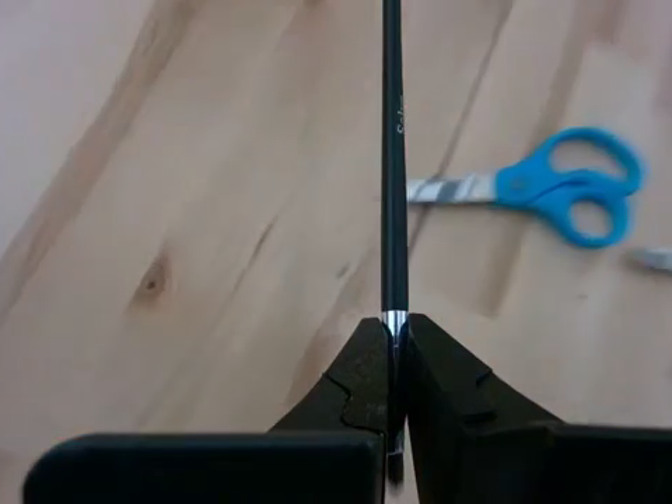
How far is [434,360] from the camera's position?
0.080 meters

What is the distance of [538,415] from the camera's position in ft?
0.204

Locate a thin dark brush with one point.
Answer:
(392, 154)

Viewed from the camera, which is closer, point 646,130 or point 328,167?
point 328,167

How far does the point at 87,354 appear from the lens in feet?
0.515

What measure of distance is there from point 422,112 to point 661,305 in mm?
145

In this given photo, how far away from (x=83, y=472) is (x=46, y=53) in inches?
7.47

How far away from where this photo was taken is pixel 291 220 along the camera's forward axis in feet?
0.594

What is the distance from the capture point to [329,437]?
3.6 centimetres

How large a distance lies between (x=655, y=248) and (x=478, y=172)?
98 millimetres

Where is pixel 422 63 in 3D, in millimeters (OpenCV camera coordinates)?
(40, -86, 208)

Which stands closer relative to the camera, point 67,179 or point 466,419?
point 466,419

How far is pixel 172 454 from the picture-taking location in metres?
0.035

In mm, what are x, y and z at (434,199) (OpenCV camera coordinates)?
(42, -22, 191)

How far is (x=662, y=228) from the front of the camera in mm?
217

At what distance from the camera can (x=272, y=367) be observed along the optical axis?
0.168 m

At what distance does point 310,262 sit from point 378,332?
8.7 centimetres

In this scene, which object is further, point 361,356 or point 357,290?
point 357,290
